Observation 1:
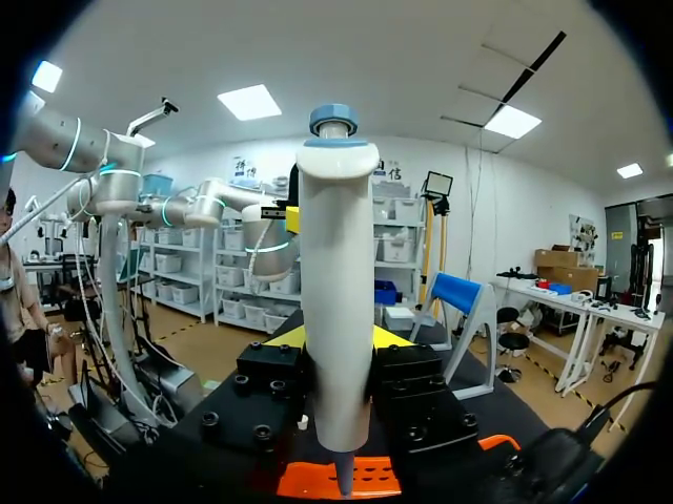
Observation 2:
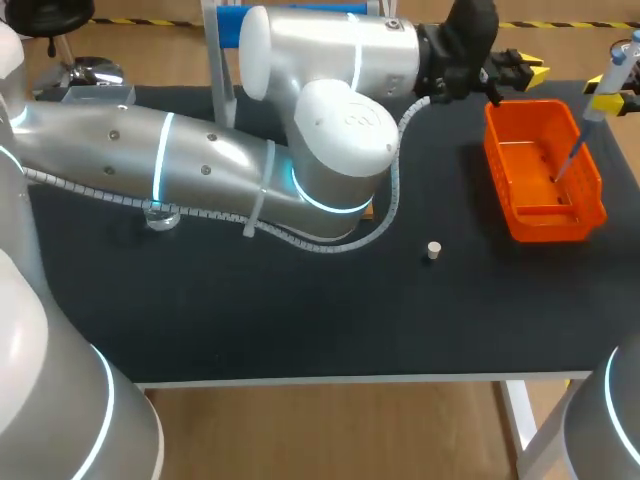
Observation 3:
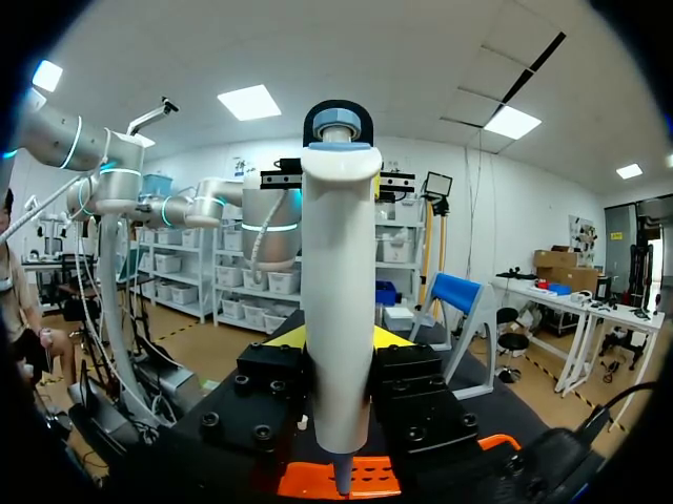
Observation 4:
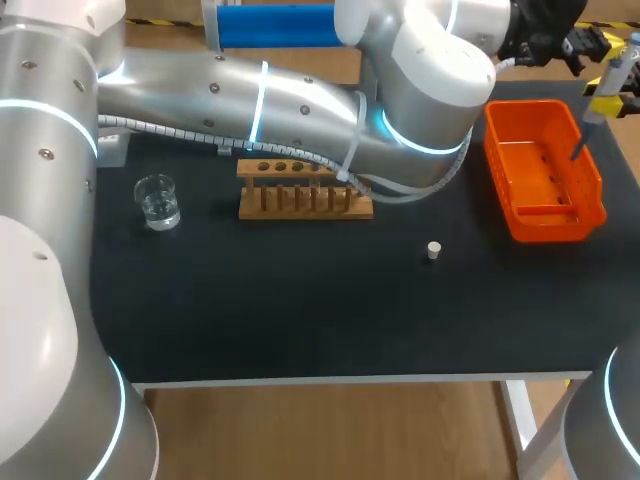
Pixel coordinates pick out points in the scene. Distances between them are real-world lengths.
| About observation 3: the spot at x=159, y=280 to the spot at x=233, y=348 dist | 7 feet |
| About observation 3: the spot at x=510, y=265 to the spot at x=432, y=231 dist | 5 feet |
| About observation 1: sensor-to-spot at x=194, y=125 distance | 7 feet |
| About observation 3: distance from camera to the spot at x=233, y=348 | 6 feet |
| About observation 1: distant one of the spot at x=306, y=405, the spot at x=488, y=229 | The spot at x=488, y=229 |
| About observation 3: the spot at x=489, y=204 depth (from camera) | 8 feet |
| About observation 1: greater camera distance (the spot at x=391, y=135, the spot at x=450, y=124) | The spot at x=391, y=135 |
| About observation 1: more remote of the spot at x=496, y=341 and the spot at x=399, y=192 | The spot at x=399, y=192 |
